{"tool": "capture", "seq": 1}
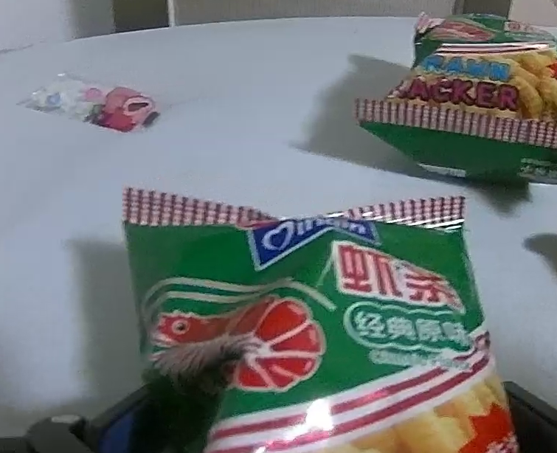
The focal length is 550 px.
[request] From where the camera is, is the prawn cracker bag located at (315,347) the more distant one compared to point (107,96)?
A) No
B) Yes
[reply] A
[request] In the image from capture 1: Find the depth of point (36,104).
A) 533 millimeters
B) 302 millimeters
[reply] B
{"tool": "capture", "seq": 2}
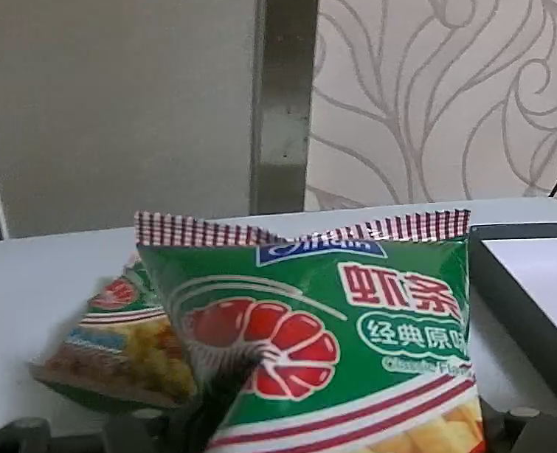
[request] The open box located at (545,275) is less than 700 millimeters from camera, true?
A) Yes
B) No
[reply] A
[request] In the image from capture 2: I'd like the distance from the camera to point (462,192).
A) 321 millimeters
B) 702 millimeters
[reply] B
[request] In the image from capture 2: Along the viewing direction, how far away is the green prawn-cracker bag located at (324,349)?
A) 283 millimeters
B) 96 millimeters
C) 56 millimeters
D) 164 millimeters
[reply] B
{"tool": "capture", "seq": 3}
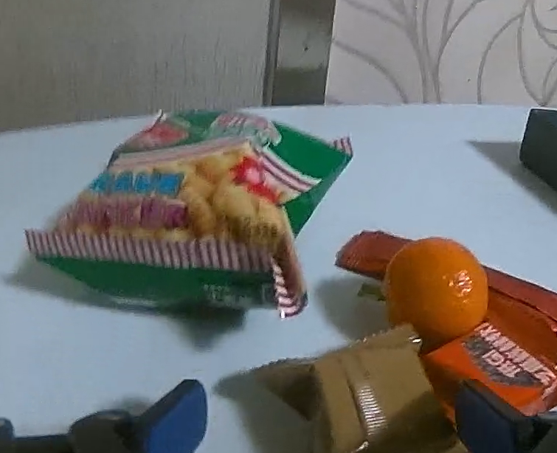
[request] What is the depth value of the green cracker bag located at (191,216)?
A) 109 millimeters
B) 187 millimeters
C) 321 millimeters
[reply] B
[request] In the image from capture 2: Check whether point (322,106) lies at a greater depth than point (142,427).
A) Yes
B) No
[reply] A
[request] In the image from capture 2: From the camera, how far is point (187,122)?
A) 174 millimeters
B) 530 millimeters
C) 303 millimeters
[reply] B
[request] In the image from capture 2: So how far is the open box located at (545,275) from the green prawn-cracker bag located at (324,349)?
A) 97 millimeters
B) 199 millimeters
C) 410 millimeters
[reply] C
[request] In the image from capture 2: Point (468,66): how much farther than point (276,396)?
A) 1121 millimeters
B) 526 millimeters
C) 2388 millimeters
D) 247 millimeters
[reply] B
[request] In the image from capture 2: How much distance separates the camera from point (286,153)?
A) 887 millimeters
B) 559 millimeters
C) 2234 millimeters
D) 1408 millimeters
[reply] B
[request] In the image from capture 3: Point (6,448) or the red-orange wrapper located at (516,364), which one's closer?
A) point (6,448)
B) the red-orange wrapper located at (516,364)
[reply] A
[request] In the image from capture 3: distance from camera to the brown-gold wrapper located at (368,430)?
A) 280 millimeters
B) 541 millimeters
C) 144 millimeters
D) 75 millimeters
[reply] C
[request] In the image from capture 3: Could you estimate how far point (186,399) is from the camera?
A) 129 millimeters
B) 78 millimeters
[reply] A
